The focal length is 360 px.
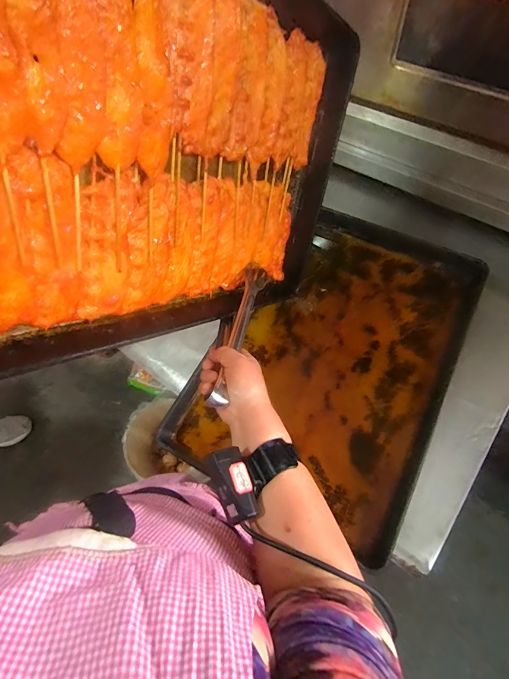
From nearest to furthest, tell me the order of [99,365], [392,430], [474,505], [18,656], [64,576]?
[18,656], [64,576], [392,430], [474,505], [99,365]

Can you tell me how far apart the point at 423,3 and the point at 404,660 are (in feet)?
5.347

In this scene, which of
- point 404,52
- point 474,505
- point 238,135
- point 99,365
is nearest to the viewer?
point 238,135

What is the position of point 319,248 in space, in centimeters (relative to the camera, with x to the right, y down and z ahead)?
(14.4, -20.1, 78.7)

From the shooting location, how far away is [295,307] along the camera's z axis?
73.4 cm

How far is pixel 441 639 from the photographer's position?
3.380 ft

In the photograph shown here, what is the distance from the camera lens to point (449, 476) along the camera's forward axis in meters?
0.578

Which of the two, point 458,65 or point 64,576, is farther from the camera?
point 458,65

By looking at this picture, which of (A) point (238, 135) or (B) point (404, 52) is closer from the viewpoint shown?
(A) point (238, 135)

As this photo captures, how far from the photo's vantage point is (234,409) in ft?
1.361

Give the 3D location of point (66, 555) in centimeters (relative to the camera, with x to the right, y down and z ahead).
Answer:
(-12.2, 14.1, 23.1)

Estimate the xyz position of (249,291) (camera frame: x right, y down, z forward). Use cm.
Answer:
(-0.8, -7.3, 54.2)

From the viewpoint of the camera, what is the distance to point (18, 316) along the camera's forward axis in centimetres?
34.7

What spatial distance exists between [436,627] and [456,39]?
4.814 ft

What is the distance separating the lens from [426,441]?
565mm

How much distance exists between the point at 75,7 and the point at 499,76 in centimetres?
75.1

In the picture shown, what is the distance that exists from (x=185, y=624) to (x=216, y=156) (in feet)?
1.547

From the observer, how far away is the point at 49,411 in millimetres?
1429

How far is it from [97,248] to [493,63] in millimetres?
782

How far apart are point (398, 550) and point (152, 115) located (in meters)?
0.662

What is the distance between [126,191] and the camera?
0.378 m

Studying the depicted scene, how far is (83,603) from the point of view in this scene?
205 millimetres

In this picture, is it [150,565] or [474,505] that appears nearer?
[150,565]
